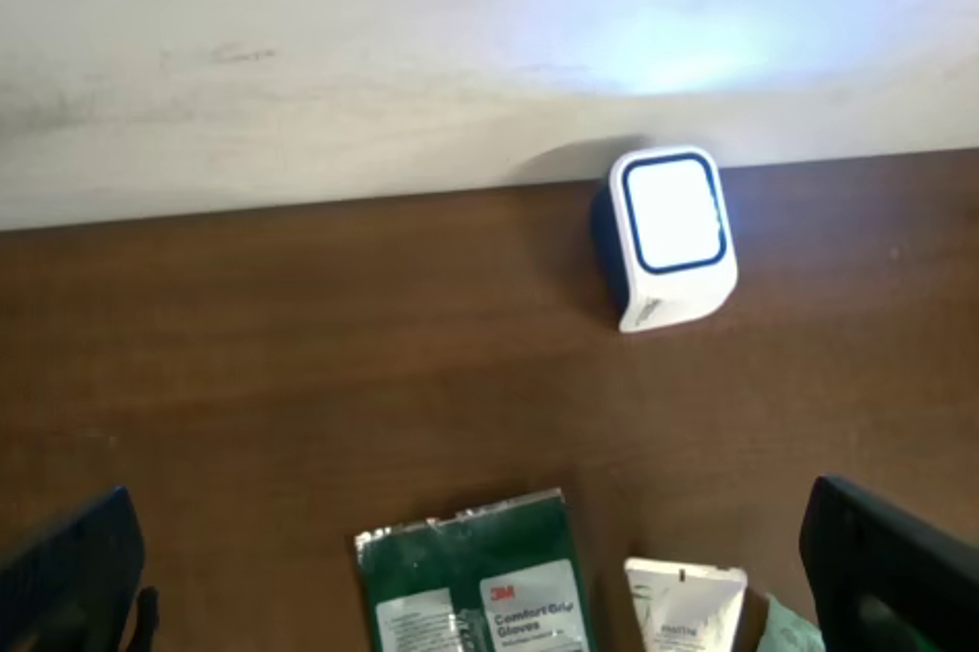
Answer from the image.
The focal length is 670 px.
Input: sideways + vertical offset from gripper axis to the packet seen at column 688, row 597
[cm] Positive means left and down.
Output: -13.6, 29.7
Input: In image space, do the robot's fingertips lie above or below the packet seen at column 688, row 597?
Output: above
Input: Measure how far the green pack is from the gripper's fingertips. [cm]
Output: 37.7
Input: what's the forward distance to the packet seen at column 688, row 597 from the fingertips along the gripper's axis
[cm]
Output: 22.5
